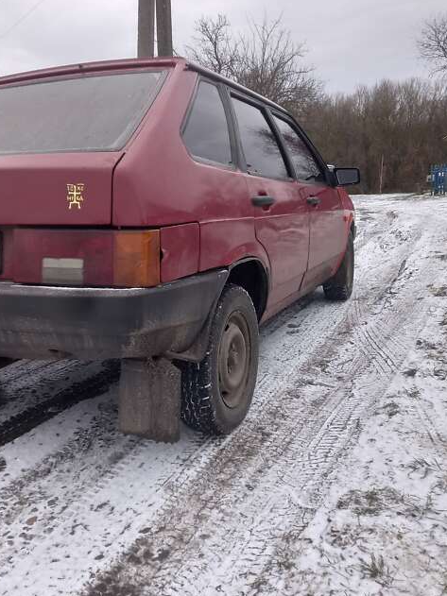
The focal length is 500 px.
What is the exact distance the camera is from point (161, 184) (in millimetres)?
1761

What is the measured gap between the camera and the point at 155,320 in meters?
1.75

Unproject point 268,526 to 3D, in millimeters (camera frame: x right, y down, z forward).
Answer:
(160, 808, 1796)

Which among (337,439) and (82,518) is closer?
(82,518)

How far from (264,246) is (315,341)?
141 cm

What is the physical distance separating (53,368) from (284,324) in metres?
2.00

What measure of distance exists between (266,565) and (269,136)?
247 cm

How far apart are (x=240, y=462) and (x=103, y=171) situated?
1.36 meters

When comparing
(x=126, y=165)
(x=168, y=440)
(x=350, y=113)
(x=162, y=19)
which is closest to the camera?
(x=126, y=165)

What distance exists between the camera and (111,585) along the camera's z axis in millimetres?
1538

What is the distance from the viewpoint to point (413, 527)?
5.67ft

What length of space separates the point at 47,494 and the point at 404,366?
2.25m

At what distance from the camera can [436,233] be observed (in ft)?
26.0

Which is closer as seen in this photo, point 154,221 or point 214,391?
point 154,221

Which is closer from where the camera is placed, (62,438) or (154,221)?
(154,221)

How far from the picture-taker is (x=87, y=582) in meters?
1.54

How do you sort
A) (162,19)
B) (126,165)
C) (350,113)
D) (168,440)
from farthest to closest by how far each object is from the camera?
(350,113) → (162,19) → (168,440) → (126,165)

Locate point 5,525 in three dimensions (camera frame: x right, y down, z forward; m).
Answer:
(-0.76, 0.80, 1.75)

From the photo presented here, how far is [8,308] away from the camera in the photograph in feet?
5.67

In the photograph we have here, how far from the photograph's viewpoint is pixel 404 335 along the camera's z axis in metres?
3.81

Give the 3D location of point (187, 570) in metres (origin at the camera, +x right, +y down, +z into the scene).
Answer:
(-0.11, 0.86, 1.61)

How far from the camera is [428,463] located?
211 cm

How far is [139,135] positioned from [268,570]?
5.02ft
